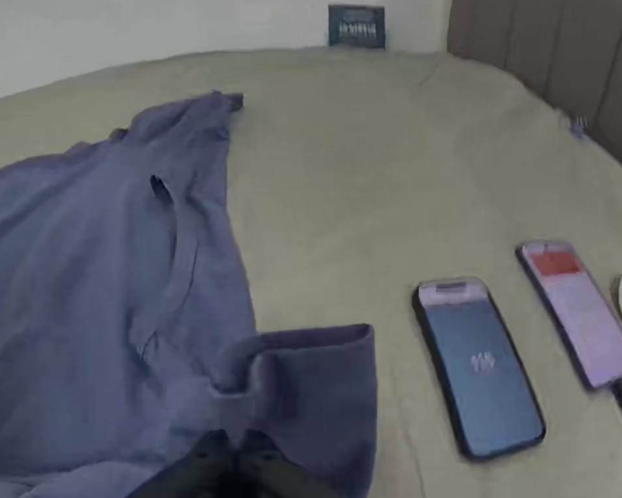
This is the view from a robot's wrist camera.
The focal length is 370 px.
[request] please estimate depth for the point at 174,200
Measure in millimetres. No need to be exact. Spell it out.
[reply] Three hundred fifty-nine millimetres
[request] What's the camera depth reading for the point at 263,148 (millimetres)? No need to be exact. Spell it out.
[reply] Four hundred seventy-three millimetres
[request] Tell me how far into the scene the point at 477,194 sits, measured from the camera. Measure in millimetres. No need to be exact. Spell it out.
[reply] Four hundred seventeen millimetres
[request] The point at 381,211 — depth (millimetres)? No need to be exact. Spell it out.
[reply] Three hundred eighty-six millimetres
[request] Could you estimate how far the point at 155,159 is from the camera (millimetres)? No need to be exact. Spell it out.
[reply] Four hundred twenty millimetres
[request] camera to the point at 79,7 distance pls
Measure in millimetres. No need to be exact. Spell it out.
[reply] Seven hundred eighty-nine millimetres
